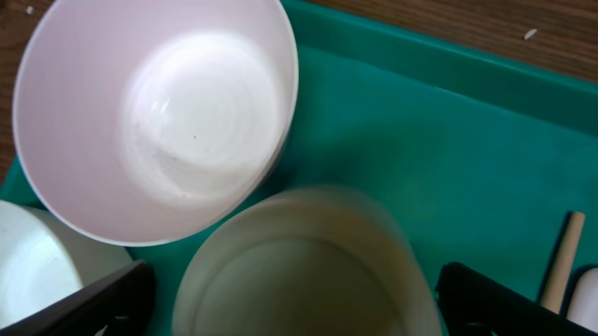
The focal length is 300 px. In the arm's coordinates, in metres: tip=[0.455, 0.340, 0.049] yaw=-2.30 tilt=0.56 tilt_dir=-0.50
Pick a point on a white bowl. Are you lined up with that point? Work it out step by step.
White bowl: pixel (156, 89)
Spot straight below the gripper: (311, 253)
Gap right in the image: about -0.077 m
Gap up in the image: about 0.080 m
Image right, in the arm's axes = (cos(yaw), sin(yaw)) = (cos(-2.30), sin(-2.30)) = (-0.666, -0.746)
Image up, in the arm's axes = (-sin(yaw), cos(yaw)) = (0.746, -0.666)
Move = gap right * image right + gap up * image up = -0.077 * (-0.666, -0.746) + 0.080 * (0.746, -0.666) = (0.111, 0.004) m
Target = tip + move = (0.455, 0.340) + (0.111, 0.004) = (0.566, 0.344) m
Length of the move = sqrt(0.111^2 + 0.004^2) = 0.111 m
Lined up (within 0.02 m)? 0.111 >= 0.02, so no
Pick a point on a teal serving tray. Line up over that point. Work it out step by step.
Teal serving tray: pixel (436, 125)
Spot straight below the gripper: (311, 253)
Gap right in the image: about 0.059 m
Gap up in the image: about 0.060 m
Image right, in the arm's axes = (cos(yaw), sin(yaw)) = (cos(-2.30), sin(-2.30)) = (-0.666, -0.746)
Image up, in the arm's axes = (-sin(yaw), cos(yaw)) = (0.746, -0.666)
Move = gap right * image right + gap up * image up = 0.059 * (-0.666, -0.746) + 0.060 * (0.746, -0.666) = (0.005, -0.084) m
Target = tip + move = (0.455, 0.340) + (0.005, -0.084) = (0.460, 0.256) m
Length of the move = sqrt(0.005^2 + (-0.084)^2) = 0.084 m
Lined up before moving (within 0.02 m)? 0.084 >= 0.02, so no
